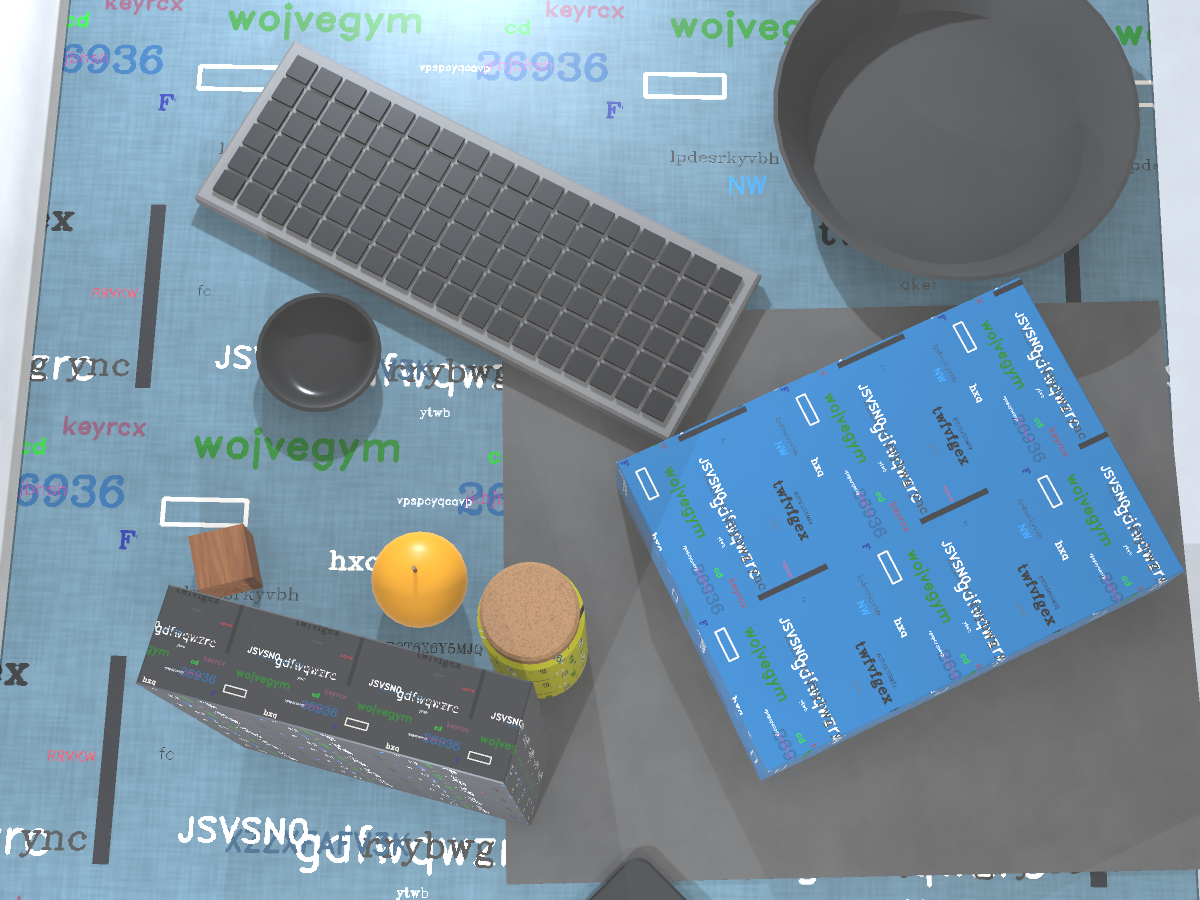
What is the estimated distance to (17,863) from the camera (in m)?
1.182

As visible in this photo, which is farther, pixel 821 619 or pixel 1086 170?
pixel 1086 170

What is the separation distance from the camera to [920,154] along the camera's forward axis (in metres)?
1.295

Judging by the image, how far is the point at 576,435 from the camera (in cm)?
124.9

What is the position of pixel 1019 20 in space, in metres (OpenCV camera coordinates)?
(0.286, -0.293, 1.313)

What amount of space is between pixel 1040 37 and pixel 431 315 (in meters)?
0.457

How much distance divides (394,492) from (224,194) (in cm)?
23.2

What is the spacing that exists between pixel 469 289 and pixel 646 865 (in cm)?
38.6

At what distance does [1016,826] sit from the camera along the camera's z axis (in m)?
1.182

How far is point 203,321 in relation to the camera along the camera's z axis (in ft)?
4.177

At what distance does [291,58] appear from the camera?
4.283ft

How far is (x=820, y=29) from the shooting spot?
1292 millimetres

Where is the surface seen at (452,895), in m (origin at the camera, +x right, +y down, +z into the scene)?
(-0.090, 0.272, 1.175)

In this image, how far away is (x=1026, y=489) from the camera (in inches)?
46.28

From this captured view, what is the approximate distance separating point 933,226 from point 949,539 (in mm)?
233

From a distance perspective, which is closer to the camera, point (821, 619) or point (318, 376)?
point (821, 619)

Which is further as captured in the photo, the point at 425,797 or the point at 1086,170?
the point at 1086,170
